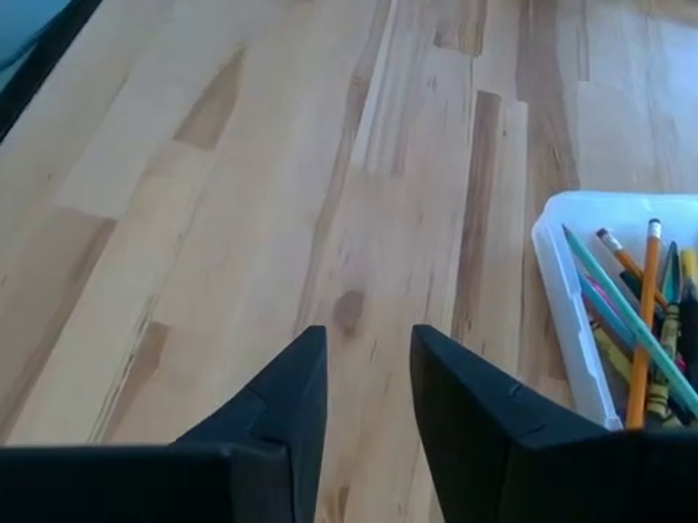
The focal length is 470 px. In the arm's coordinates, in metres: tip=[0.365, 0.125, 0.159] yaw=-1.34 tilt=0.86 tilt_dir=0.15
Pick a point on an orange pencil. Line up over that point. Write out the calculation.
Orange pencil: pixel (653, 246)
Where the gripper would land: (317, 443)
Offset right in the picture ≈ 0.220 m
Offset up in the picture ≈ 0.122 m
Picture right, in the arm's axes = (cos(yaw), sin(yaw)) = (cos(-1.34), sin(-1.34)) = (0.229, -0.973)
Picture up, in the arm's axes = (-sin(yaw), cos(yaw)) = (0.973, 0.229)
Move = offset right × picture right + offset up × picture up = 0.220 × (0.229, -0.973) + 0.122 × (0.973, 0.229) = (0.169, -0.186) m
New position = tip + move = (0.365, 0.125) + (0.169, -0.186) = (0.534, -0.061) m
Distance to move = √(0.169² + (-0.186)²) = 0.251 m
Lined up to begin with (within 0.02 m)? 0.251 ≥ 0.02, so no
